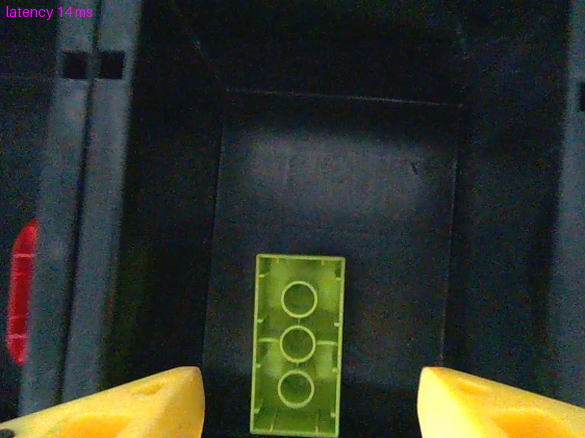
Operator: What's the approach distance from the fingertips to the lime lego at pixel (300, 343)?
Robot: Approximately 4.7 centimeters
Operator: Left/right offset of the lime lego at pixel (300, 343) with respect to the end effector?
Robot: Left 0.4 centimeters
